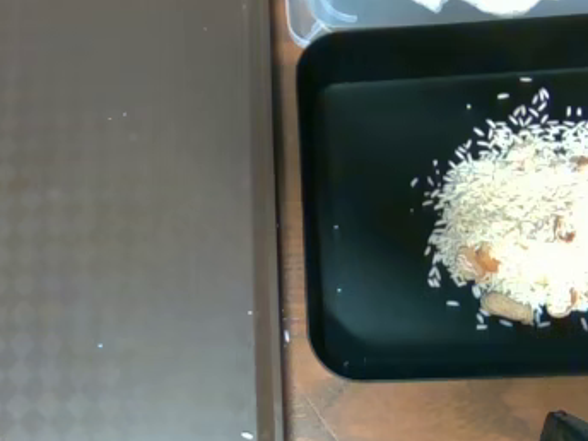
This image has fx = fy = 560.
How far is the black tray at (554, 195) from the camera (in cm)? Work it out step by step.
True size: about 19.3 cm
Opposite edges: (549, 19), (559, 372)
Size in the image = sqrt((559 - 549)^2 + (372 - 19)^2) = 353 px
Distance = focal length * true size / size in the image = 560 * 19.3 / 353 = 30.6 cm
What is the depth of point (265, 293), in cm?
31.3
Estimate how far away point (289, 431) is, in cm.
29.9
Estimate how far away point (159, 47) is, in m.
0.352
